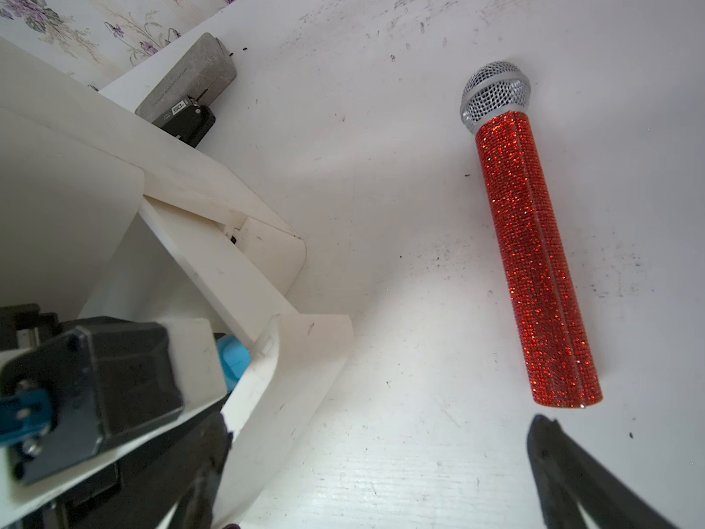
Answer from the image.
Looking through the wrist camera, the vertical separation between the gripper's forward line and the red glitter microphone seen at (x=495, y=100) is 9.0 cm up.
The red glitter microphone lies to the gripper's right.
For the fingertips to be even with the red glitter microphone, the arm must advance 18.1 cm.
